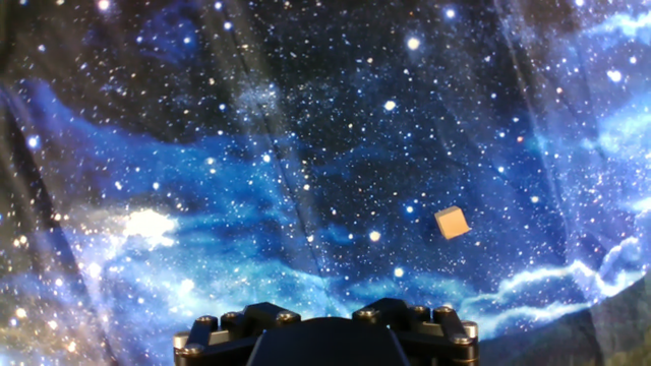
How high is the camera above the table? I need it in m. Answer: 0.392 m
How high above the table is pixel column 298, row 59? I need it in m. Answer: 0.000 m
